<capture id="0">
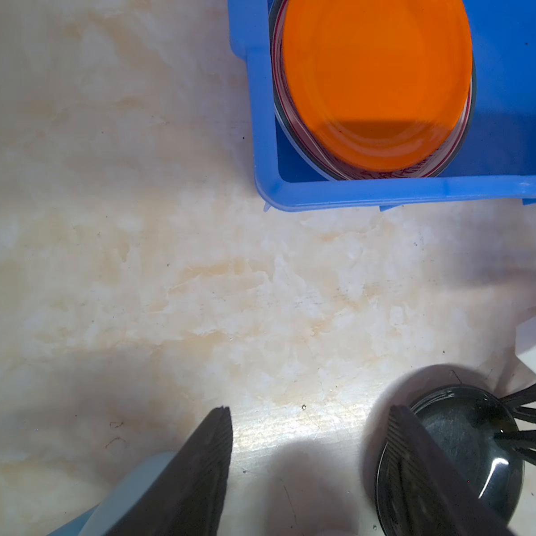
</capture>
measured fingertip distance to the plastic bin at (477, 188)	6.3 inches
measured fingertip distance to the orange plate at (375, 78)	9.6 inches
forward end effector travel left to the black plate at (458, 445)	4.6 inches
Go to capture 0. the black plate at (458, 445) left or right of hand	right
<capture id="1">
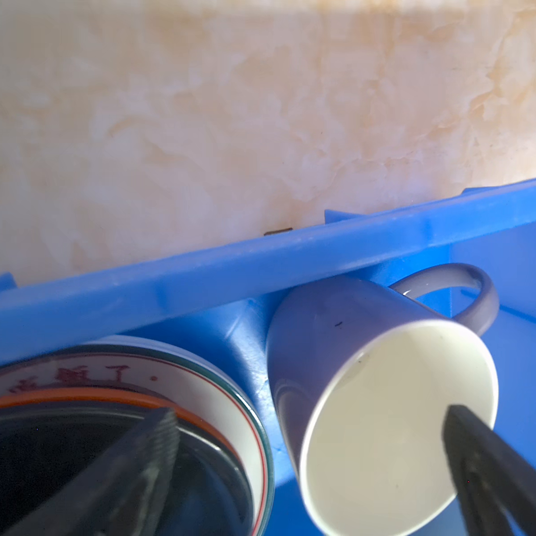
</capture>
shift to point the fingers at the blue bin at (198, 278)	1.1 inches left and 1.9 inches up
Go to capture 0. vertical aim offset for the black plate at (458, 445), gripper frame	7.4 inches down
